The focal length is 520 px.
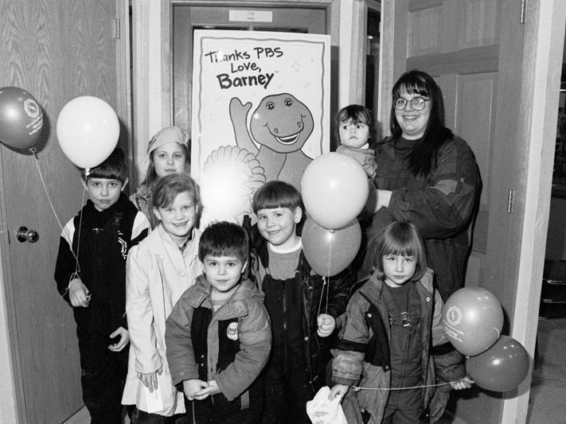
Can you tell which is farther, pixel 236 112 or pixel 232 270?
pixel 236 112

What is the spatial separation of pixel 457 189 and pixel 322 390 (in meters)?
0.90

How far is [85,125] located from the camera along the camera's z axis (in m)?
2.00

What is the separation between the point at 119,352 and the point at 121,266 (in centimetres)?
36

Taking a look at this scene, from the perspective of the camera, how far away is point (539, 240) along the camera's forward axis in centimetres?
214

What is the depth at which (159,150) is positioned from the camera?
2.35 metres

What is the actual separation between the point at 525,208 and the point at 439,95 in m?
0.57

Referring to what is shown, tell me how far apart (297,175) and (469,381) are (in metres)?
1.22

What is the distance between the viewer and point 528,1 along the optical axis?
6.68 ft

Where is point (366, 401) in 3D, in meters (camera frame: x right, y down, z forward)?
(0.30, 0.68, 1.87)

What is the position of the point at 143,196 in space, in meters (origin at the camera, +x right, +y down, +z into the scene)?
(-0.62, -0.07, 2.32)

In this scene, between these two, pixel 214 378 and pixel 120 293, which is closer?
pixel 214 378

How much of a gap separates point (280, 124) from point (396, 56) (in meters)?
0.78

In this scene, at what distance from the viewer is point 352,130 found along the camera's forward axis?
7.40ft

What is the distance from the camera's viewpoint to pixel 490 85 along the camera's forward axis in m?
2.26

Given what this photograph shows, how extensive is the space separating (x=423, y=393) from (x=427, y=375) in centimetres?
7

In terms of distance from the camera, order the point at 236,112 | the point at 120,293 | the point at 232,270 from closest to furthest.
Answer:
the point at 232,270, the point at 120,293, the point at 236,112

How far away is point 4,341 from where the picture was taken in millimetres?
2075

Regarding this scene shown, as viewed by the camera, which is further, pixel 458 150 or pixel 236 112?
pixel 236 112

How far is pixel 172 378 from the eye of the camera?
182cm

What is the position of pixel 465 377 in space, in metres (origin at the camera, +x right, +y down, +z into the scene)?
(0.67, 0.61, 1.94)

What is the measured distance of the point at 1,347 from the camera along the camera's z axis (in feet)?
6.79

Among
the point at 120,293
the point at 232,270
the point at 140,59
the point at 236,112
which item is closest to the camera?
the point at 232,270
